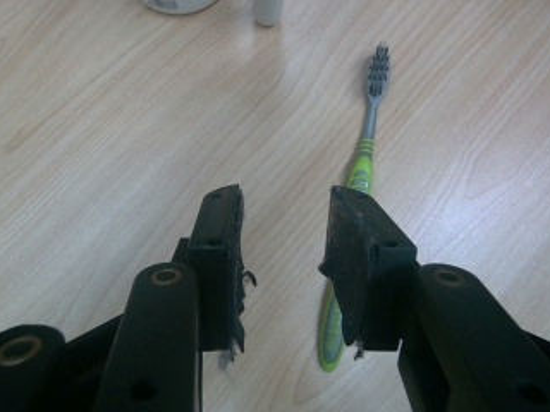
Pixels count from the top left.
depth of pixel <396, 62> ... 231mm.
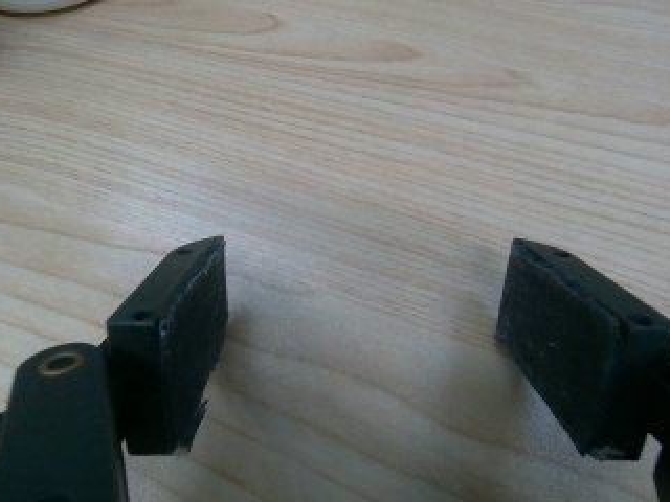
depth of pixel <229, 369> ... 102mm.
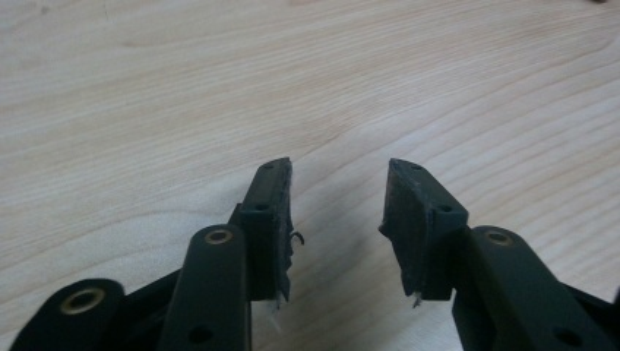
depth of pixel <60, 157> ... 134mm.
